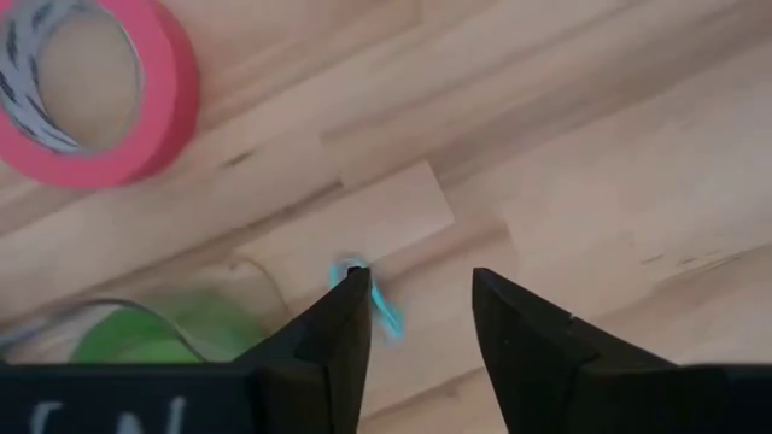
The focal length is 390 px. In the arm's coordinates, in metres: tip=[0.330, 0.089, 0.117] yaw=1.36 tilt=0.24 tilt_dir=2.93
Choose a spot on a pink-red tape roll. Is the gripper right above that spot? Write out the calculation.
Pink-red tape roll: pixel (89, 89)
Where the gripper would land: (406, 229)
Error right in the image ≈ -0.186 m
Error up in the image ≈ 0.083 m
Image right, in the arm's axes = (cos(yaw), sin(yaw)) = (cos(1.36), sin(1.36)) = (0.209, 0.978)
Image up, in the arm's axes = (-sin(yaw), cos(yaw)) = (-0.978, 0.209)
Move = error right · image right + error up · image up = -0.186 · (0.209, 0.978) + 0.083 · (-0.978, 0.209) = (-0.120, -0.165) m
Target = tip + move = (0.330, 0.089) + (-0.120, -0.165) = (0.210, -0.076) m
Length of the move = √((-0.120)² + (-0.165)²) = 0.204 m
Lined up (within 0.02 m)? 0.204 ≥ 0.02, so no
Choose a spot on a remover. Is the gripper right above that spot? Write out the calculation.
Remover: pixel (382, 310)
Where the gripper would land: (406, 229)
Error right in the image ≈ -0.014 m
Error up in the image ≈ -0.050 m
Image right, in the arm's axes = (cos(yaw), sin(yaw)) = (cos(1.36), sin(1.36)) = (0.209, 0.978)
Image up, in the arm's axes = (-sin(yaw), cos(yaw)) = (-0.978, 0.209)
Move = error right · image right + error up · image up = -0.014 · (0.209, 0.978) + (-0.050) · (-0.978, 0.209) = (0.046, -0.024) m
Target = tip + move = (0.330, 0.089) + (0.046, -0.024) = (0.376, 0.065) m
Length of the move = √(0.046² + (-0.024)²) = 0.052 m
Lined up (within 0.02 m)? 0.052 ≥ 0.02, so no
